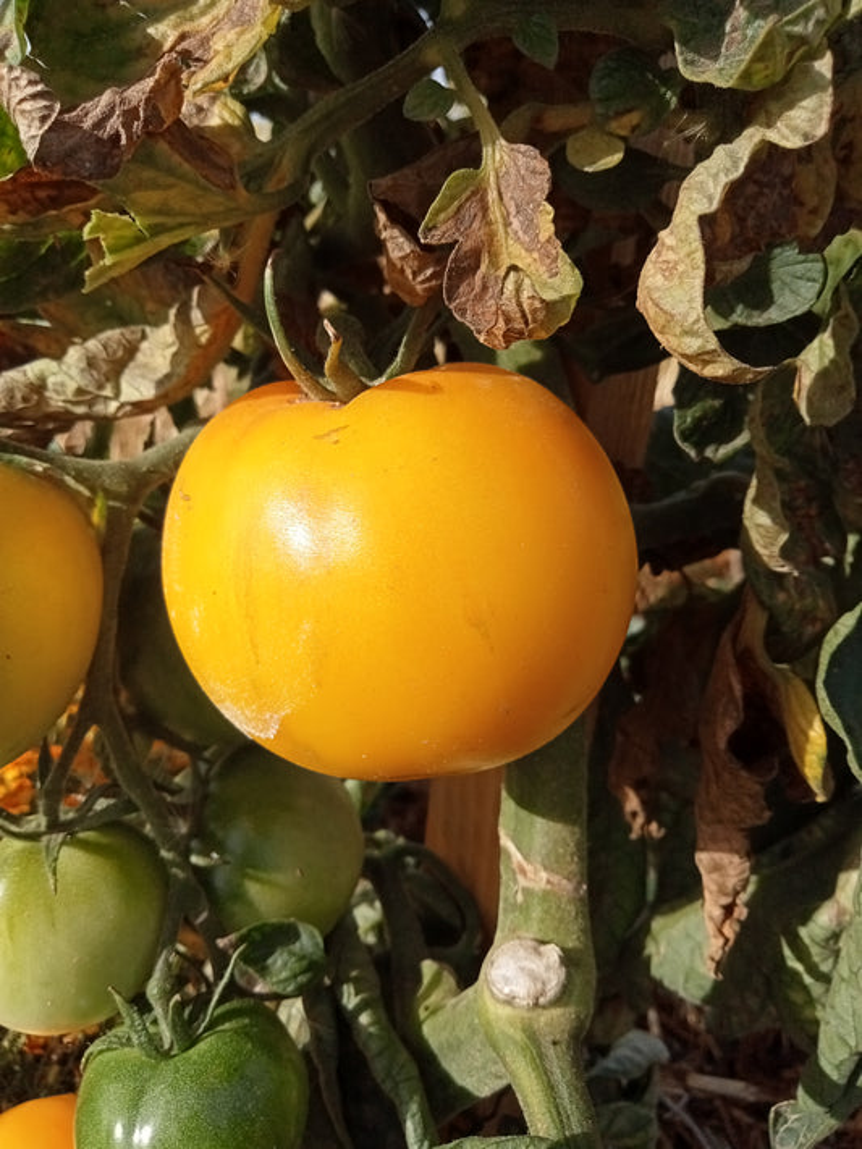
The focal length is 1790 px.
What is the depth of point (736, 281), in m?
0.292
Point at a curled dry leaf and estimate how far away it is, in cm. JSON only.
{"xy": [738, 778], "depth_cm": 33.9}
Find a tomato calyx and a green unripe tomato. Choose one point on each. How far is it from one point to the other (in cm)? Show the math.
Tomato calyx: at (303, 375), depth: about 29.7 cm
Green unripe tomato: at (278, 842), depth: about 34.6 cm
Offset across the image: about 8.5 cm
Depth offset = 34.6 - 29.7 = 4.9 cm
Total distance = sqrt(offset across the image^2 + depth offset^2) = sqrt(8.5^2 + 4.9^2) = 9.8 cm
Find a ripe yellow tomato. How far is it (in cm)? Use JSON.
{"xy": [401, 571], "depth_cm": 27.9}
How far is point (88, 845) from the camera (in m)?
0.338
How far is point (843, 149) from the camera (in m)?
0.294
